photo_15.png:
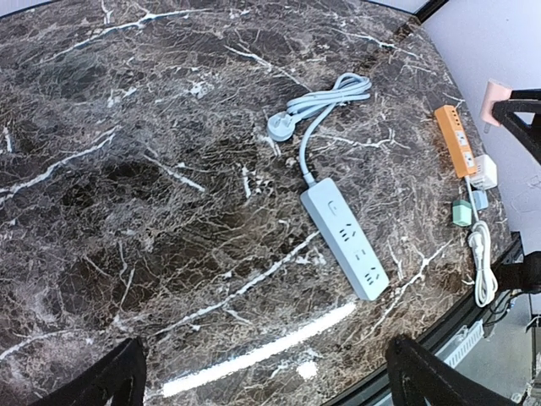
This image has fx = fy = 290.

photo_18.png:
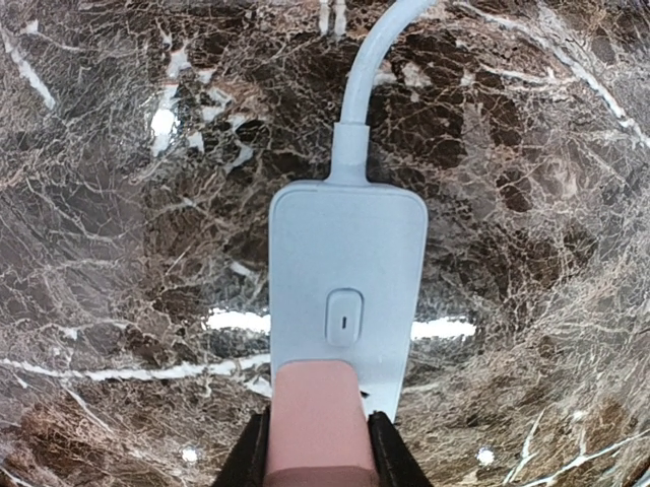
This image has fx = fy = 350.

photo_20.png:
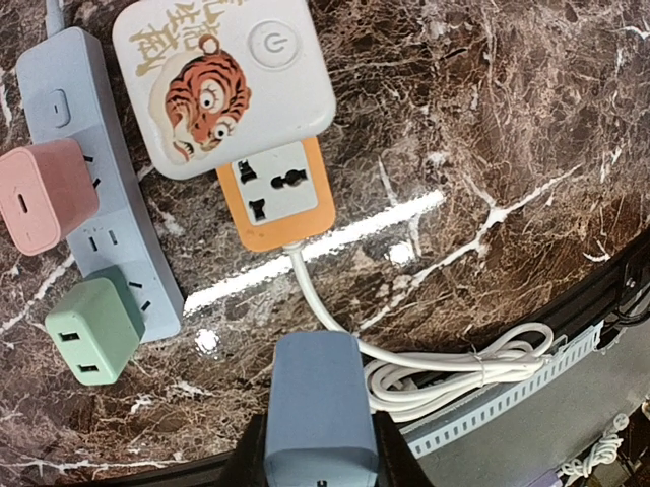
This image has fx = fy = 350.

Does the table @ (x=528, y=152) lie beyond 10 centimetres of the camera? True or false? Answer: true
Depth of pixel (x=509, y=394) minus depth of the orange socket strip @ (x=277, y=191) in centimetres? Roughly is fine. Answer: 14
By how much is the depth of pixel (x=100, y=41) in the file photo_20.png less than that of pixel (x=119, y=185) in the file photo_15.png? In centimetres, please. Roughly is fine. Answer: 17
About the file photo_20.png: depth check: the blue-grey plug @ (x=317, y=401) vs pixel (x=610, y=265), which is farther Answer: pixel (x=610, y=265)
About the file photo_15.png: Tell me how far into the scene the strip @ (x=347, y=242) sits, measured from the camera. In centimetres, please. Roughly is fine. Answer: 36
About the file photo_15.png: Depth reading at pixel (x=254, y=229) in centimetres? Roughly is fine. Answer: 35
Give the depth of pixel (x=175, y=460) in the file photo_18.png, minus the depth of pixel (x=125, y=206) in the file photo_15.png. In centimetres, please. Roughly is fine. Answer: -15
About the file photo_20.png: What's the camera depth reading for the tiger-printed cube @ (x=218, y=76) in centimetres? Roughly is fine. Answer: 8
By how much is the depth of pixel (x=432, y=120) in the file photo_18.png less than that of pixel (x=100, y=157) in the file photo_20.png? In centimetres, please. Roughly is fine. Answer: 3
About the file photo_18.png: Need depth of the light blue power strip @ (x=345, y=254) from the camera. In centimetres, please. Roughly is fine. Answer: 9
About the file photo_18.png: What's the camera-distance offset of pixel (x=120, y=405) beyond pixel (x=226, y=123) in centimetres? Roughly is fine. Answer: 3
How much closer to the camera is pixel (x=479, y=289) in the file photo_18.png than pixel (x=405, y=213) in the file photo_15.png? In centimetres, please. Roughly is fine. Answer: 31
